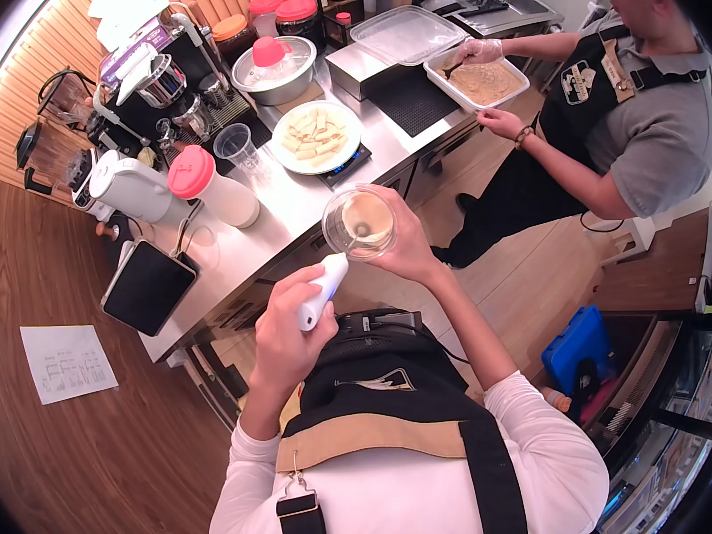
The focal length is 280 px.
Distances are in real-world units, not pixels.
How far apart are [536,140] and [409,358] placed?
0.533 m

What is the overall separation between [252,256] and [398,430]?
0.571 m

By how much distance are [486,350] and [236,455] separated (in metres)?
0.390

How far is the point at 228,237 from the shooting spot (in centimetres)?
65.9

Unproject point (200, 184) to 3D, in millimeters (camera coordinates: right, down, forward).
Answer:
(-252, -135, 380)

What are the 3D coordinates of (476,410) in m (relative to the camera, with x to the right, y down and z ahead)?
(0.119, 0.140, 0.223)

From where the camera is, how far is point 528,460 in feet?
0.508

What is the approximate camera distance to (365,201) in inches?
15.52

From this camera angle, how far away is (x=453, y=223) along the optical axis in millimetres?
1372

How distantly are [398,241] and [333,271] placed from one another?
0.105 meters

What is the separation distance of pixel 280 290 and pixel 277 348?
0.165 ft

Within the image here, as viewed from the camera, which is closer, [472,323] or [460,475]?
[460,475]

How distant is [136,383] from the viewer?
577 mm

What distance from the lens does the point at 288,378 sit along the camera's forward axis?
25.4 cm

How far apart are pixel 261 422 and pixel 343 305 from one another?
1074mm

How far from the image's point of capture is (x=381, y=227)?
408 mm

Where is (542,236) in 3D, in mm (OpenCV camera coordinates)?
(1079, -175, 1307)

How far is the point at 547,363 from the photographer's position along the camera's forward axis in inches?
41.19

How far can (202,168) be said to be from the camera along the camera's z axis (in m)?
0.374
